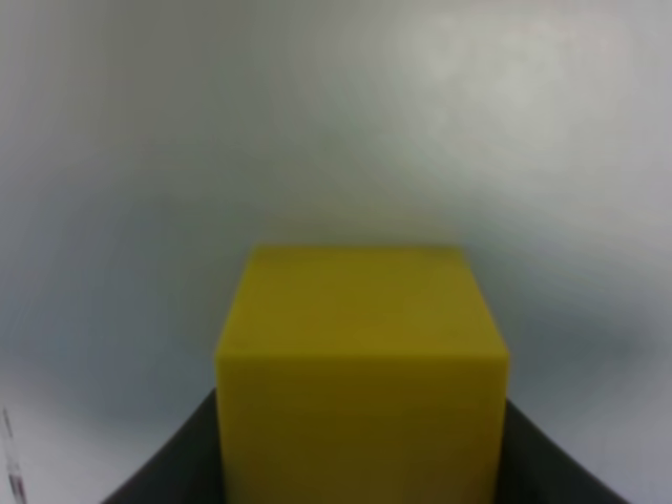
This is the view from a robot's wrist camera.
Relative to the spot at x=308, y=34, how far back does the spot at x=84, y=292 sit?
That's about 1.1 inches.
How far is the spot at x=132, y=255 from me, looking through this camera?
Somewhere near 5.7 inches.
At what distance from the camera does the spot at x=168, y=75 appear?
Looks like 5.0 inches.
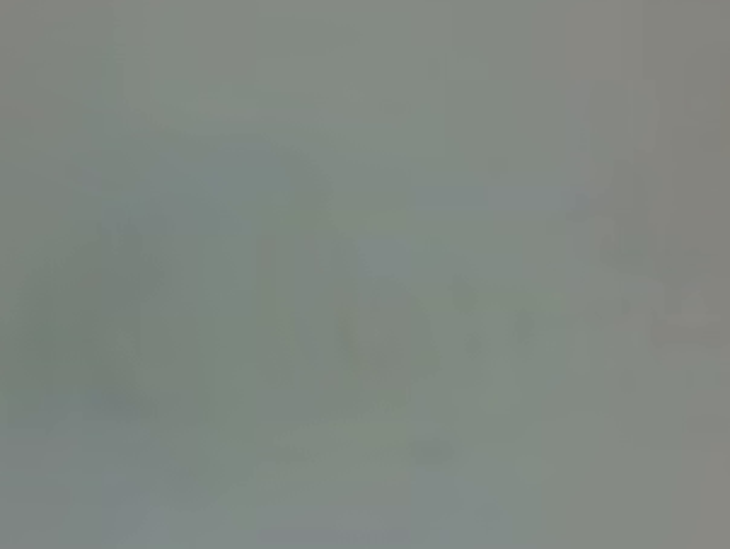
How far is the spot at x=148, y=286 from me, looking through this camera?
Somewhere near 17.3 inches.
At what distance from the camera does the spot at x=209, y=146 appear?
Looks like 18.8 inches.
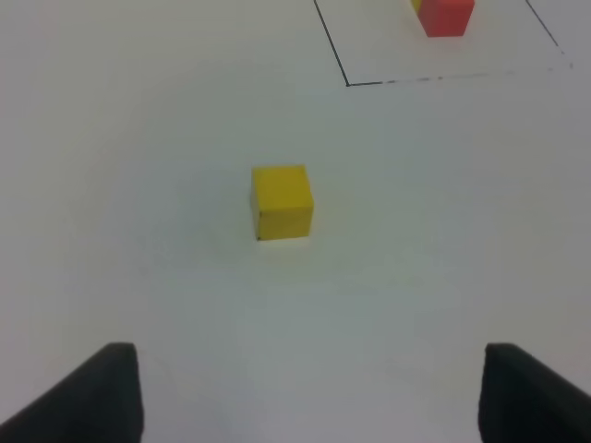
How far is the spot at x=192, y=121 from me, looking through this camera?
Somewhere near 19.4 inches.
At what distance from the camera does the spot at x=66, y=218 appear?
Looks like 16.8 inches.
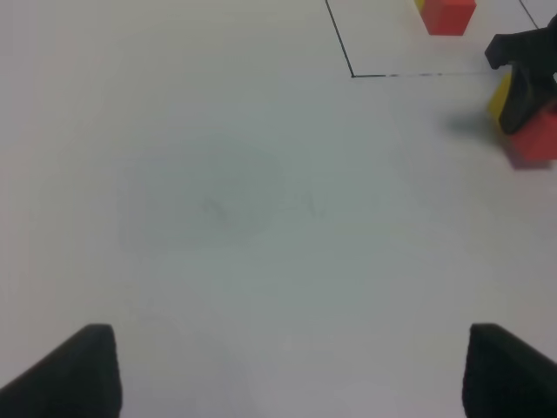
How far is the spot at x=237, y=21 from me, looking through this camera?
Somewhere near 22.3 inches.
At what distance from the camera does the spot at x=406, y=387 appear?
Looks like 14.1 inches.
